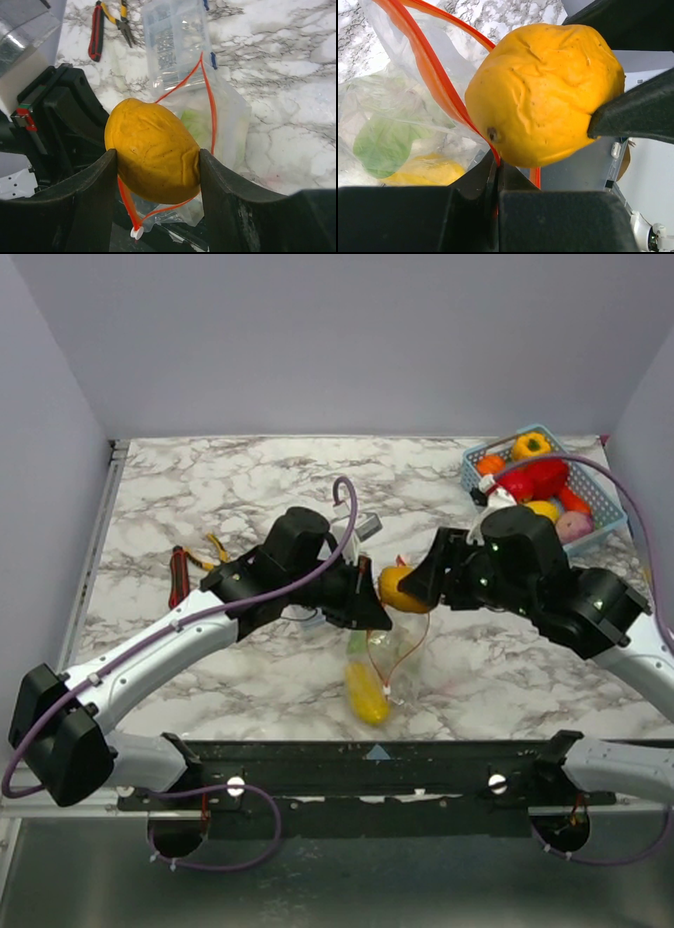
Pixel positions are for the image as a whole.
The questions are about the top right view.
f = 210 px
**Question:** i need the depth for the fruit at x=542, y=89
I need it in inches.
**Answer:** 2.7 in or so.

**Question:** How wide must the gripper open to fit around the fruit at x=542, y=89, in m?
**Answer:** roughly 0.066 m

